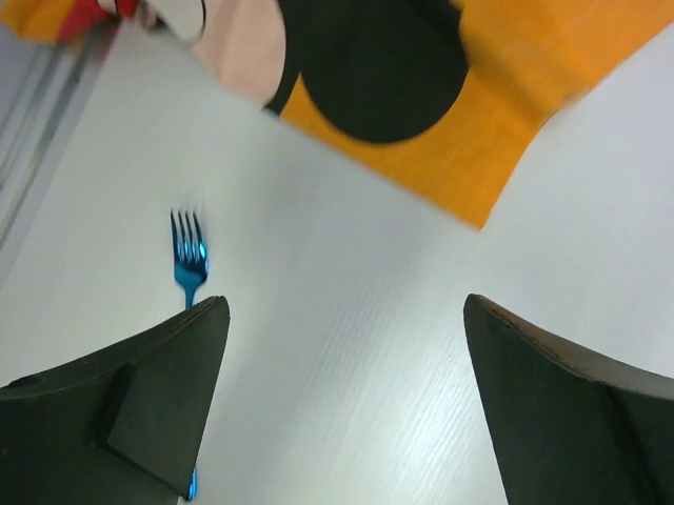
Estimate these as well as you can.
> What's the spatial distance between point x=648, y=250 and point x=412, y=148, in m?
0.20 m.
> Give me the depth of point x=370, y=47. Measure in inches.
12 in.
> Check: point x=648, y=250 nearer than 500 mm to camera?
Yes.
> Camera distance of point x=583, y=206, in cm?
31 cm.
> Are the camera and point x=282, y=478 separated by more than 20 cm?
Yes.
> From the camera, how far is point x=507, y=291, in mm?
308 mm.
